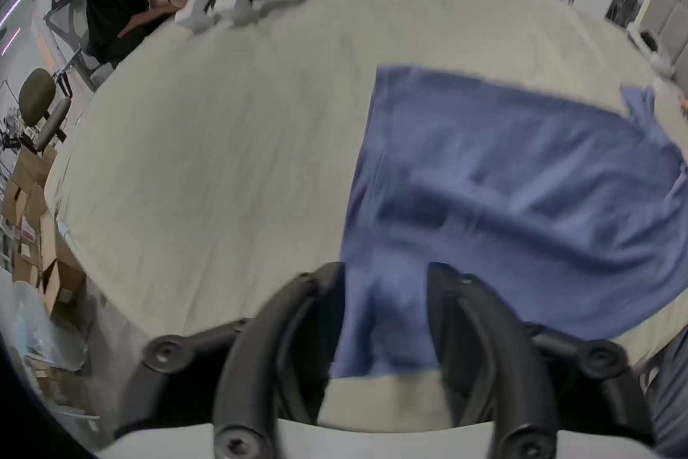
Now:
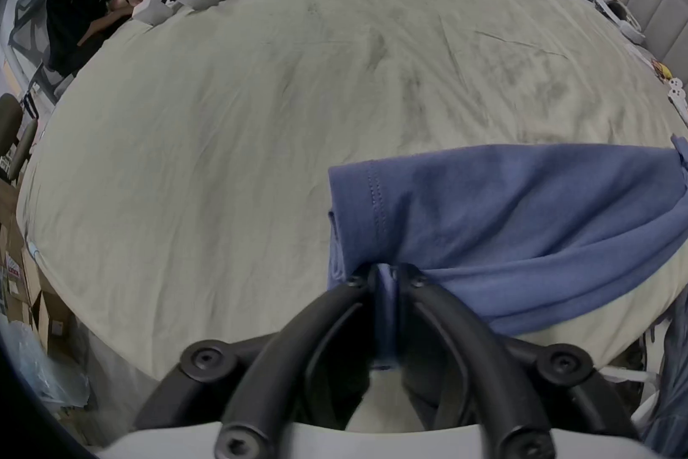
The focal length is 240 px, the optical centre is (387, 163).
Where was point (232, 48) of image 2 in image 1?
[270, 74]
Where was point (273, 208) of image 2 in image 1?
[301, 234]
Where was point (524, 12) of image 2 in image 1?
[551, 49]
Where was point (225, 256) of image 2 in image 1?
[257, 268]
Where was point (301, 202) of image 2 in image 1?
[324, 232]
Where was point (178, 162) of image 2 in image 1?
[219, 181]
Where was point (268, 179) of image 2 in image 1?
[298, 209]
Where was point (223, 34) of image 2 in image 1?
[262, 57]
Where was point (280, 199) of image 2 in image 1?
[307, 227]
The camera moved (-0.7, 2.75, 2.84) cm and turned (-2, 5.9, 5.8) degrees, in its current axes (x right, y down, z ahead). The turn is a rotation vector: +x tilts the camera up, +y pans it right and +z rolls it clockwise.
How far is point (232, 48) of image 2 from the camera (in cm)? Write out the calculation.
Same point in image 1: (270, 74)
Lens distortion: too large to triangulate
Estimated depth ≈ 21.5 cm
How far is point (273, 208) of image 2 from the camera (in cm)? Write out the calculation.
Same point in image 1: (301, 234)
Lens distortion: too large to triangulate
Estimated depth ≈ 13.4 cm
